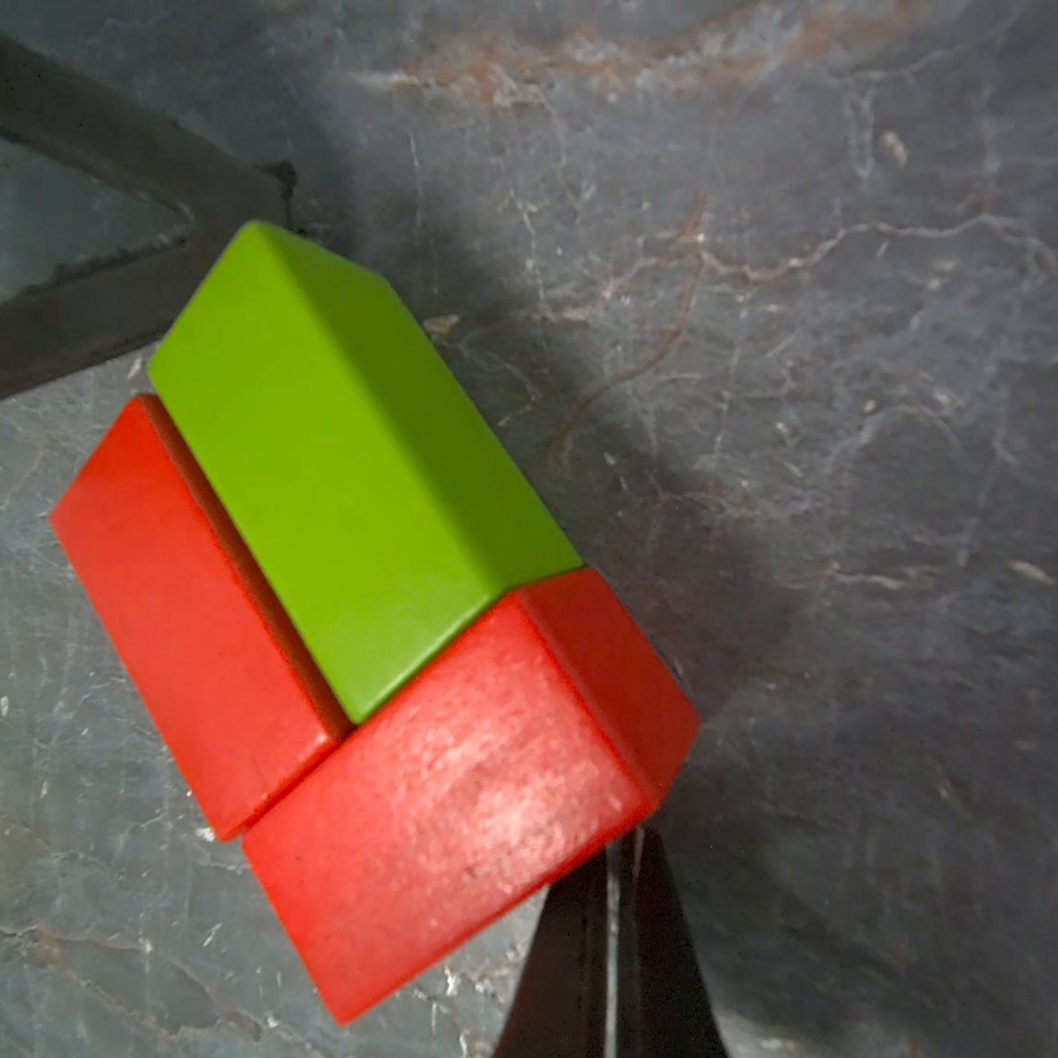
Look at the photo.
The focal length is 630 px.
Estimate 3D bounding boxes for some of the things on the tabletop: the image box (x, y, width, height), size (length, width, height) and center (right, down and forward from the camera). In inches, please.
green block: [150, 223, 431, 500], [2.3, 1.3, 1.2], [-0.8, -0.4, 4.0] in

